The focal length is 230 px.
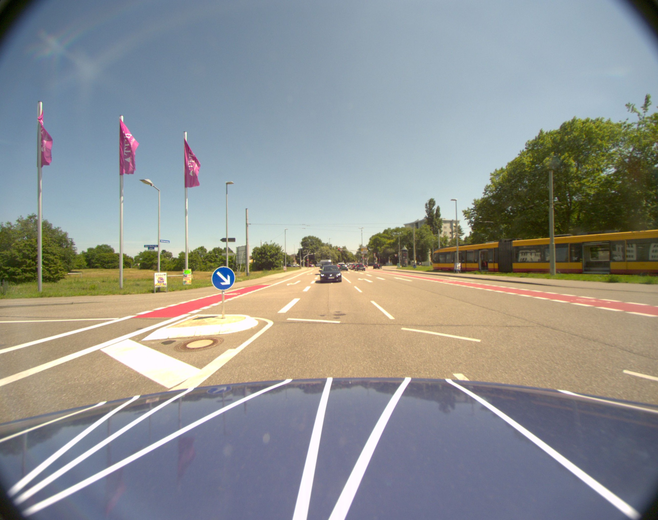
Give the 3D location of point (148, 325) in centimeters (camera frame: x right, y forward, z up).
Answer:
(-527, 670, -183)

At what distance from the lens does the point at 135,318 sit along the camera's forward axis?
24.7 feet

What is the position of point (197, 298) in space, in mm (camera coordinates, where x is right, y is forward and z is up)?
(-7202, 12501, -1920)

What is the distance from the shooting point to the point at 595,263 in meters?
19.1

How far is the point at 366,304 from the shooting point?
9152 millimetres

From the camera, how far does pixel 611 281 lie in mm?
13000

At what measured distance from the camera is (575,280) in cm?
1496

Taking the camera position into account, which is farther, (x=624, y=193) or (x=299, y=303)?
(x=624, y=193)

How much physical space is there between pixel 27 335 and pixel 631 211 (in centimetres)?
4695

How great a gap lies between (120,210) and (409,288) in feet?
65.6

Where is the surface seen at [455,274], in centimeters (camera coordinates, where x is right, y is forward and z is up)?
(1392, 2561, -133)

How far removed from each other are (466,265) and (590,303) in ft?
67.5

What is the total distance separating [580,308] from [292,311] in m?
9.38

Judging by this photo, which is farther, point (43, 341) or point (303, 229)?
point (303, 229)

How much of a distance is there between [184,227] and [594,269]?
33348 millimetres

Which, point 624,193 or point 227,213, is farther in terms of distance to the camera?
point 624,193

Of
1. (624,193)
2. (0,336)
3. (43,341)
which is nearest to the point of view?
(43,341)

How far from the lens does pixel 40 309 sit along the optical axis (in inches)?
398

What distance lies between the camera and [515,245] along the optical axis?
2174 centimetres

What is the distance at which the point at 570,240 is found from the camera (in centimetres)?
1867

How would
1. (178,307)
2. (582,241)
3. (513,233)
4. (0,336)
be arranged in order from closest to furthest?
(0,336) → (178,307) → (582,241) → (513,233)

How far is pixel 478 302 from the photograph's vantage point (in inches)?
342

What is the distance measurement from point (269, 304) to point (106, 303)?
8518 millimetres
